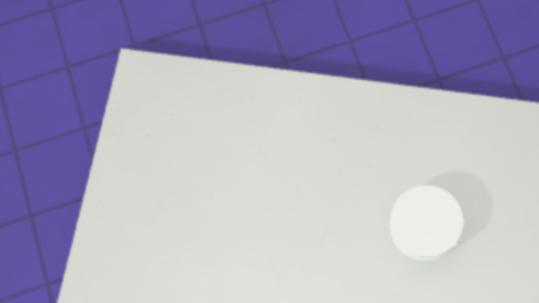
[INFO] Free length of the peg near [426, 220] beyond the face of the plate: 1 cm
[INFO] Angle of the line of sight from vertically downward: 19°
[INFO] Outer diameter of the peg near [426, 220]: 3 cm
